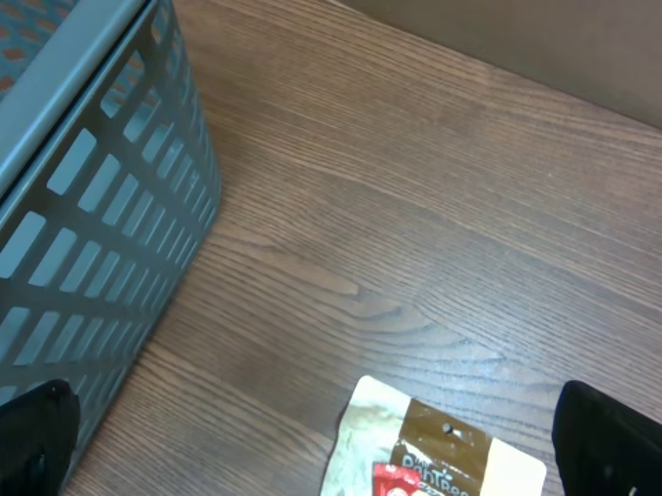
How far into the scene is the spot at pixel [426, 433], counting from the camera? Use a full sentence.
In this image, the depth of the spot at pixel [426, 433] is roughly 35.1 centimeters.
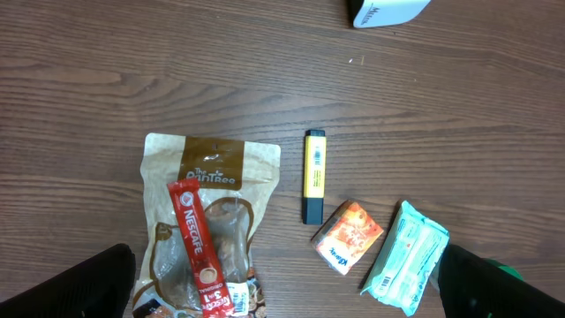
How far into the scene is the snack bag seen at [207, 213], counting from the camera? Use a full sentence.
In this image, the depth of the snack bag seen at [207, 213] is roughly 31.6 centimeters.
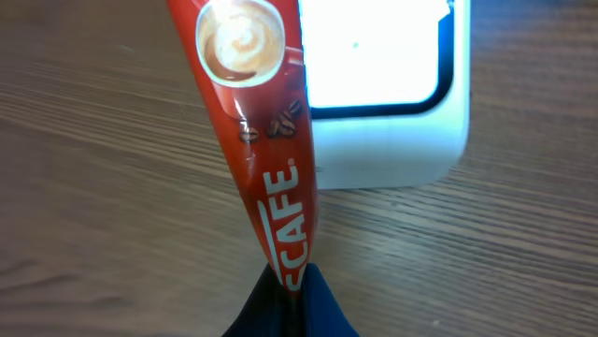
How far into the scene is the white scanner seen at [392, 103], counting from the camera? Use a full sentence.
In this image, the depth of the white scanner seen at [392, 103] is roughly 12.6 centimeters.
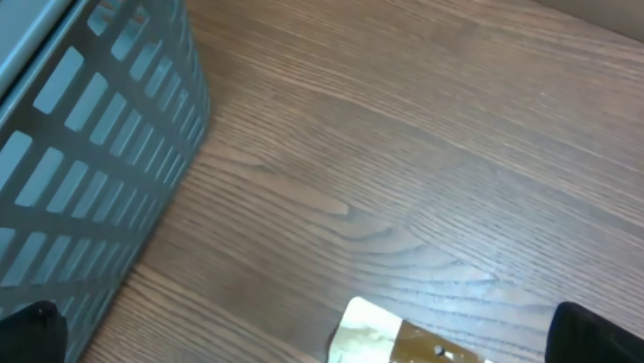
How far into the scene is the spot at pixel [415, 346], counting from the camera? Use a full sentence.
In this image, the depth of the spot at pixel [415, 346] is roughly 36.2 centimeters.
